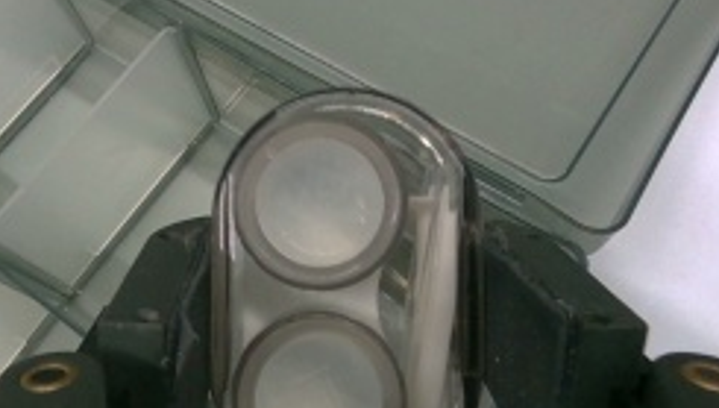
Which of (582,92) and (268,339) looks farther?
(582,92)

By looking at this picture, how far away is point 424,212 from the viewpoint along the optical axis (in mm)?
85

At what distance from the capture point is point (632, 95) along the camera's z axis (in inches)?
6.57

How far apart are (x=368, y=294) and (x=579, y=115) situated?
0.10m

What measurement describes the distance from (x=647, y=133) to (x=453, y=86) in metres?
0.05

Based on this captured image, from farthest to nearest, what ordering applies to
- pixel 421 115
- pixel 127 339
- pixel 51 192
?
pixel 51 192, pixel 421 115, pixel 127 339

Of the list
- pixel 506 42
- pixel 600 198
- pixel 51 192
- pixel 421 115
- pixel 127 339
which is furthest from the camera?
pixel 506 42

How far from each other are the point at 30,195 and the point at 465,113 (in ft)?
0.34

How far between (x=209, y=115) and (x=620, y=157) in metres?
0.10

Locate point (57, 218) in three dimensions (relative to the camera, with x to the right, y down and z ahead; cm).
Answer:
(-6.7, 0.3, 13.4)

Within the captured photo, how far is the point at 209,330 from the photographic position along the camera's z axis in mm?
85

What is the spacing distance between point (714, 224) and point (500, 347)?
10.5 centimetres

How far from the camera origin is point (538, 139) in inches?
6.34

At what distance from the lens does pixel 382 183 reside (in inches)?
3.32

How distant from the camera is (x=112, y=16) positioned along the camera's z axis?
0.18m

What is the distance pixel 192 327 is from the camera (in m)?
0.07

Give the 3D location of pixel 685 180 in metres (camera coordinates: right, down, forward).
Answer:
(0.080, -0.006, 0.168)

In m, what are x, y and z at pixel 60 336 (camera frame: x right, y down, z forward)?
(-0.074, 0.033, 0.149)

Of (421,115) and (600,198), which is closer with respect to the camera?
(421,115)

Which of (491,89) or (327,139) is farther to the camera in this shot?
(491,89)

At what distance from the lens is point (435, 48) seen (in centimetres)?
17.3

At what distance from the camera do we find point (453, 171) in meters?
0.09
